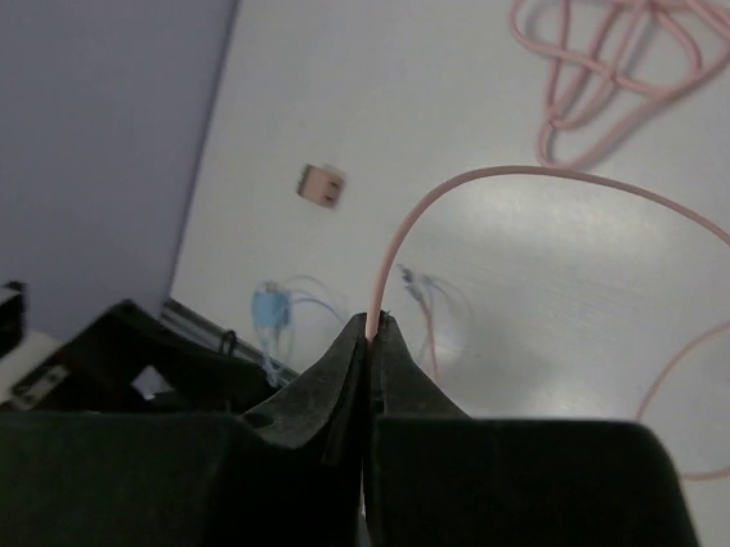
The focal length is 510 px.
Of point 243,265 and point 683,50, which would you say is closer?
point 683,50

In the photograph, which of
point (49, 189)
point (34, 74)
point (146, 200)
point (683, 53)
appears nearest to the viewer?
point (683, 53)

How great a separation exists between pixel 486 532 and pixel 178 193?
2.835 feet

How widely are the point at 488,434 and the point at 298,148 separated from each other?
677 mm

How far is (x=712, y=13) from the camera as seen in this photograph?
372 millimetres

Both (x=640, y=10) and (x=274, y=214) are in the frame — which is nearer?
(x=640, y=10)

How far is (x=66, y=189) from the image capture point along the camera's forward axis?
2.313 feet

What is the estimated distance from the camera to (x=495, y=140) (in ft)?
1.619

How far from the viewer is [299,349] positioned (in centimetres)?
64.7

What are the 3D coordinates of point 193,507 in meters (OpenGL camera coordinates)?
(-0.010, -0.014, -0.031)

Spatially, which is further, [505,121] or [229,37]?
[229,37]

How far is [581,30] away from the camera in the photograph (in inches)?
17.54

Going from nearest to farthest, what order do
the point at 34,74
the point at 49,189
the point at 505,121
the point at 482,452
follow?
1. the point at 482,452
2. the point at 505,121
3. the point at 34,74
4. the point at 49,189

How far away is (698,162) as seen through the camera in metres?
0.380

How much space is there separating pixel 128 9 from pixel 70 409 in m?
0.597

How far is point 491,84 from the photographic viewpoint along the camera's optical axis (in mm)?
501

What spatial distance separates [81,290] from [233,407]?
505 mm

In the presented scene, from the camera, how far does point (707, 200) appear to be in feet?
1.229

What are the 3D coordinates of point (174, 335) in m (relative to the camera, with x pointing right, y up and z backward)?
(-0.139, -0.045, -0.378)

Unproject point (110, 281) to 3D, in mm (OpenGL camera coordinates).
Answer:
(-386, -11, -783)

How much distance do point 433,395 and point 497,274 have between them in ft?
1.355

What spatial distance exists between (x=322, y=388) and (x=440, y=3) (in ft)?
1.857

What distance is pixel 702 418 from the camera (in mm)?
367
